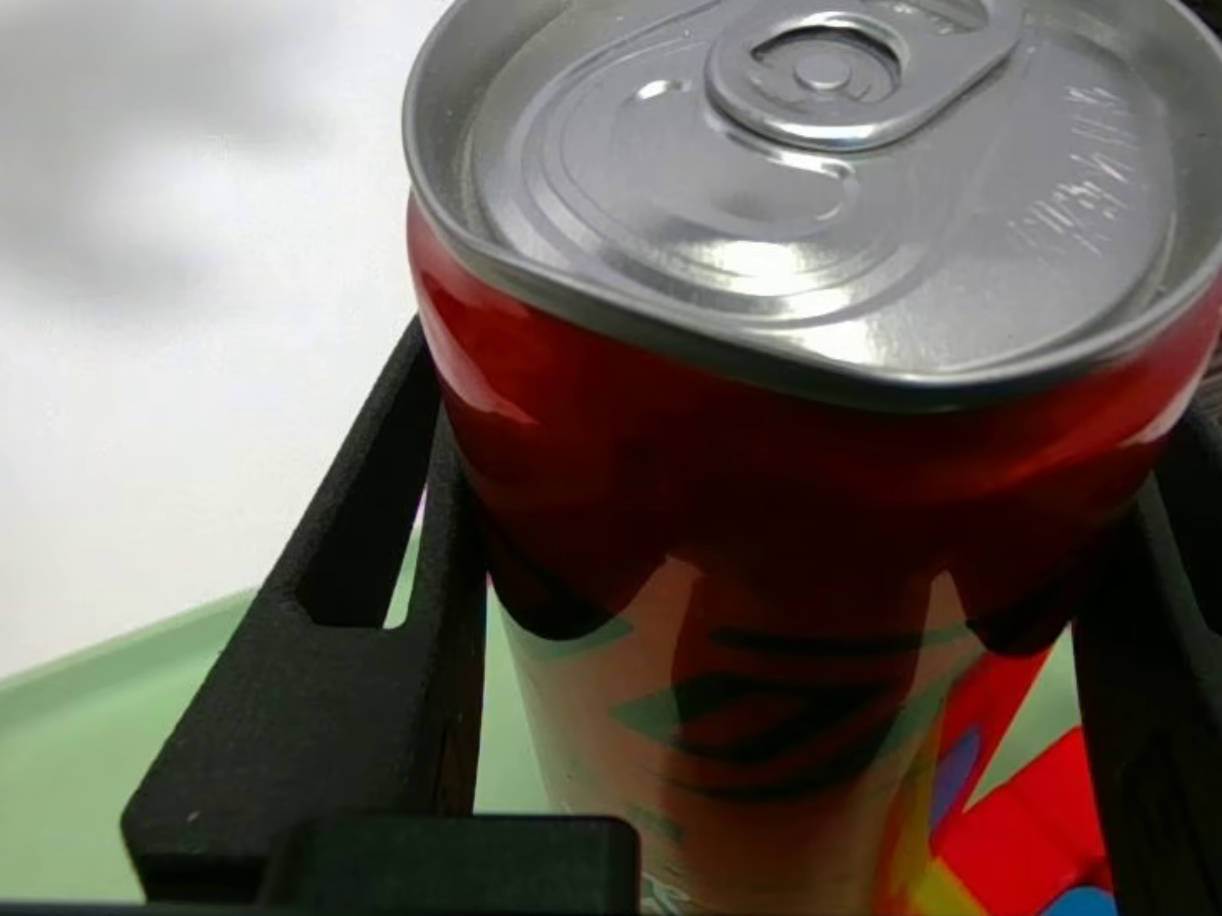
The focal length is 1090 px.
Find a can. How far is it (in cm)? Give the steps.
Pixel: (831, 139)
Opposite edges: (445, 396), (1189, 396)
Span in pixels = 1189 - 445 = 744 px
Physical span ≈ 5.8 cm
Depth = focal length · physical span / span in pixels = 1090 · 5.8 / 744 = 8.5 cm
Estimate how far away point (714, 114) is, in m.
0.09
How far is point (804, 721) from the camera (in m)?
0.09
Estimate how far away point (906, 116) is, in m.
0.09
